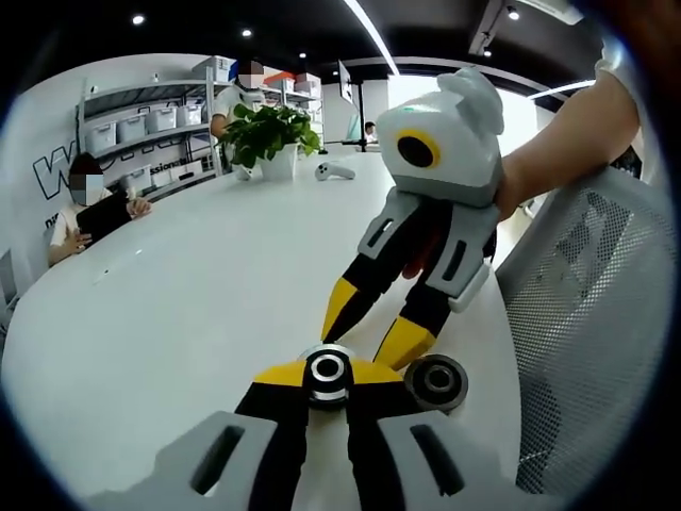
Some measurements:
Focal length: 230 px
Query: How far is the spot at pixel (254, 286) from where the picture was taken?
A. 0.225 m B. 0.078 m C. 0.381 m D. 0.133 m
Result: A
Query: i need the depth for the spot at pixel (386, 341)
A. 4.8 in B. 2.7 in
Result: A
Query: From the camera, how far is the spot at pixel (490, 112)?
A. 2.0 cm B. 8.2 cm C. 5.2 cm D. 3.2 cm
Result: B
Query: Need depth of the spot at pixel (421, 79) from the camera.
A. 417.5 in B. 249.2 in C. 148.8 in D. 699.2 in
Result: C
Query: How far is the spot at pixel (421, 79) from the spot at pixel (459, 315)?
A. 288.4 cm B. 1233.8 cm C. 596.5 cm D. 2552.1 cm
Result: C
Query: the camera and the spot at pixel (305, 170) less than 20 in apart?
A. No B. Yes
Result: A
